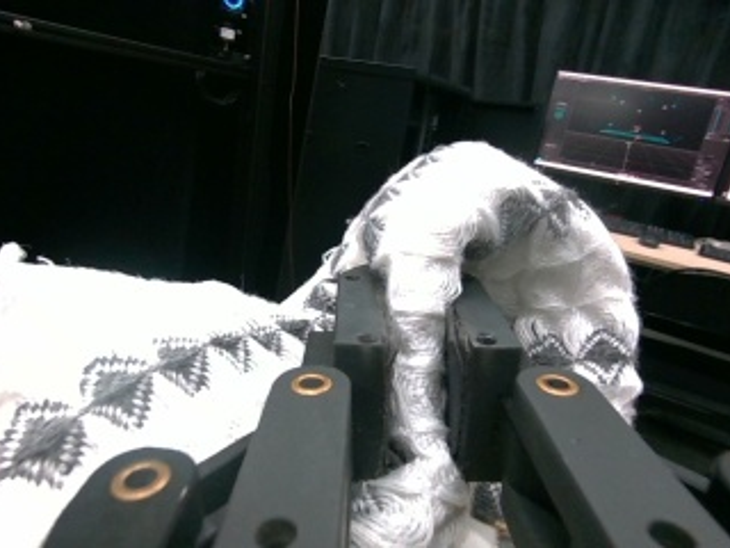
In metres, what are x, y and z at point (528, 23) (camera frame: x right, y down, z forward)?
(0.677, -1.039, 2.055)

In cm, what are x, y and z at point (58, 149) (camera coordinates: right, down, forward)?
(-76.0, -30.8, 121.2)

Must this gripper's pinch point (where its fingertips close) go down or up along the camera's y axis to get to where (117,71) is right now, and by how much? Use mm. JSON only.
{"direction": "up", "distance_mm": 530}

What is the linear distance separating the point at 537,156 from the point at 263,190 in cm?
101.1

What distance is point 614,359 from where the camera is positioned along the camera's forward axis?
4.08 inches

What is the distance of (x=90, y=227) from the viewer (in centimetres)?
135.6

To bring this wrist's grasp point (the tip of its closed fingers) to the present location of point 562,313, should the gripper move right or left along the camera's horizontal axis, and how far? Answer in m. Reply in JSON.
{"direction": "right", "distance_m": 0.037}

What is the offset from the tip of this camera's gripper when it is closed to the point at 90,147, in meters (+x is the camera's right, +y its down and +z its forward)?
(-0.724, -0.337, 1.165)

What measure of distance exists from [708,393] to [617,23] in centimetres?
140.1

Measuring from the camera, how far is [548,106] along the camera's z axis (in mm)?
1815

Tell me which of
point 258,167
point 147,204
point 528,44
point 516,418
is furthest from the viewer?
point 528,44

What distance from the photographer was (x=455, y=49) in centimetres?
221.7

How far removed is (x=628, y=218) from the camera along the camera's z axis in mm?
1852

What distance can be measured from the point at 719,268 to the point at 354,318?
1.692 m

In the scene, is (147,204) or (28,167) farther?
(147,204)

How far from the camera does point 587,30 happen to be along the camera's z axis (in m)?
1.948

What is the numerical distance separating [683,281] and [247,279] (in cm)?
134.7

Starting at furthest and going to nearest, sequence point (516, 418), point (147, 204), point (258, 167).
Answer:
1. point (258, 167)
2. point (147, 204)
3. point (516, 418)

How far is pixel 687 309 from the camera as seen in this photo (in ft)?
4.167

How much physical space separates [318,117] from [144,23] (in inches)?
26.48

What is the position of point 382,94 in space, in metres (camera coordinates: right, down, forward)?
(0.059, -0.619, 1.712)

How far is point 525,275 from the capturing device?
0.363 feet

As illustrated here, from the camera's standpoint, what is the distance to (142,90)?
1.352 m

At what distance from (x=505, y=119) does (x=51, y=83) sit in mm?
1457

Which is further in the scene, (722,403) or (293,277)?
(293,277)

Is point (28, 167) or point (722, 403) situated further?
point (722, 403)

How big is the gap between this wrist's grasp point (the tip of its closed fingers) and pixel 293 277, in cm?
187.9
